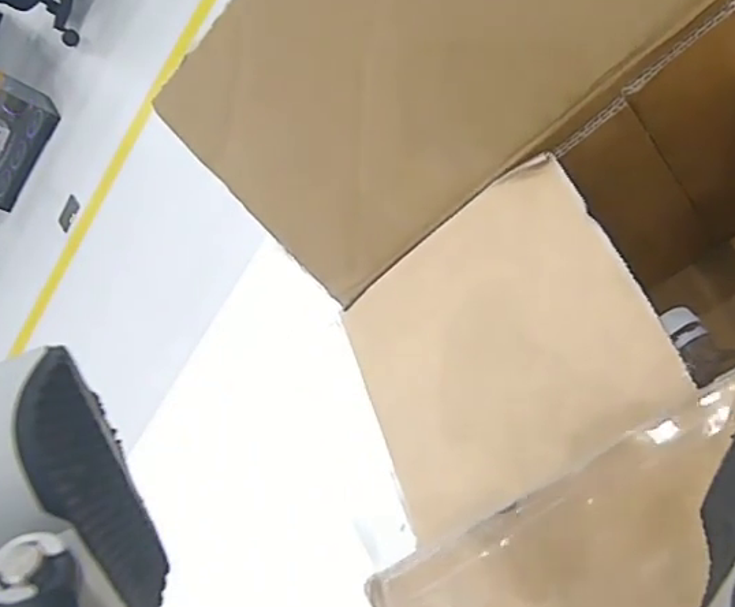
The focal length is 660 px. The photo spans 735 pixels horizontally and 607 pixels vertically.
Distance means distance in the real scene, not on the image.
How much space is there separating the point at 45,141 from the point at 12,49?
94.6 cm

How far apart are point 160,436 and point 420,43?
516mm

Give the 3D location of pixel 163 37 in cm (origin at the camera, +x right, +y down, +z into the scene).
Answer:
(-69.1, -89.7, 234.3)

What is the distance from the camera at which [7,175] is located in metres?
2.75

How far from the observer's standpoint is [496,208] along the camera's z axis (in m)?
0.26

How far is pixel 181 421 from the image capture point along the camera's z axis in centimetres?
64.1

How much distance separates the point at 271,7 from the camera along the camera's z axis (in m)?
0.27

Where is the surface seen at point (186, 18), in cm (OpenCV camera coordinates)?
(-59.2, -93.0, 226.6)

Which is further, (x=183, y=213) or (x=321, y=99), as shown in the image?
(x=183, y=213)

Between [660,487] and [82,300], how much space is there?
2270 millimetres

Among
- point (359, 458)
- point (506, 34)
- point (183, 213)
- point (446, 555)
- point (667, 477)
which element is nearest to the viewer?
point (667, 477)

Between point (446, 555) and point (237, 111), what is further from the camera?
point (237, 111)

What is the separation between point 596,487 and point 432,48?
6.84 inches

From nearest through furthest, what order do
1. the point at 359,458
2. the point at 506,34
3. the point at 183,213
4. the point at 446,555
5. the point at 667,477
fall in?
1. the point at 667,477
2. the point at 446,555
3. the point at 506,34
4. the point at 359,458
5. the point at 183,213

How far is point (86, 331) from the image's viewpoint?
2.13 meters

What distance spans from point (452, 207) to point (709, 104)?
11.5 centimetres

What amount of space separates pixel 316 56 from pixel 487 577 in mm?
206

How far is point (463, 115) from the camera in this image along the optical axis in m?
0.27

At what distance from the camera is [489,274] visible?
0.26 metres

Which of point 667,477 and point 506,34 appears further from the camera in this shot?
point 506,34

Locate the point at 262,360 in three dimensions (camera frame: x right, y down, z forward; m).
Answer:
(-0.092, 0.051, 0.585)

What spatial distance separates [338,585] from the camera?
18.14 inches

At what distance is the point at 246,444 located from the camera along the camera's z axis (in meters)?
0.57
